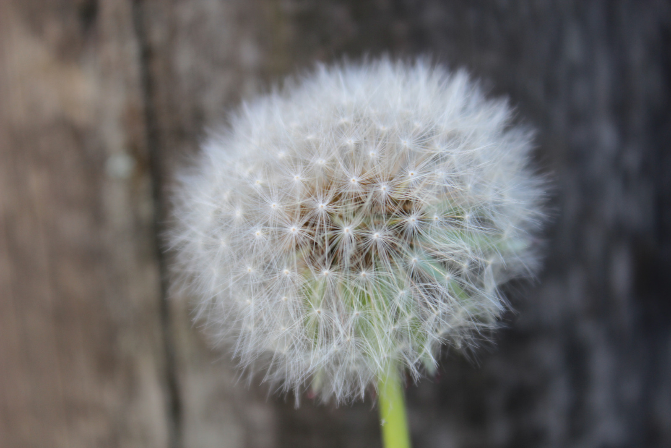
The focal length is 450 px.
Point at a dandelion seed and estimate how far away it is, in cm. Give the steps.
Location: (359, 226)
Opposite edges: (198, 303), (528, 142)
Size in pixels = √((528 − 198)² + (303 − 142)²) = 367 px
Real size ≈ 4.4 cm
Depth = focal length × real size ÷ size in pixels = 450 × 4.4 ÷ 367 = 5.4 cm
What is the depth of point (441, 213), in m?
0.05
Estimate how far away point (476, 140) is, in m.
0.06
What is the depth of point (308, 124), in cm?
5.7
